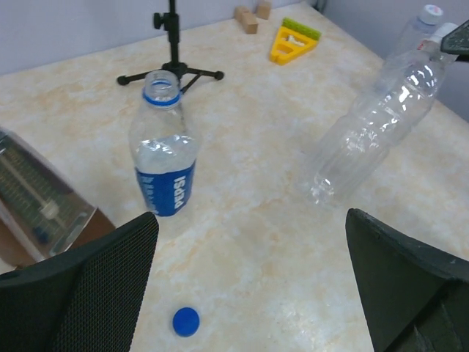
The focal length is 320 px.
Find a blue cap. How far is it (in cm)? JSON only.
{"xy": [185, 317], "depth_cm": 35.5}
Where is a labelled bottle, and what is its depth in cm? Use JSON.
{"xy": [163, 137], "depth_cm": 28.0}
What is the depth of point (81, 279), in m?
0.080
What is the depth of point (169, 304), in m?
0.371
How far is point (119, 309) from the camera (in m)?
0.103
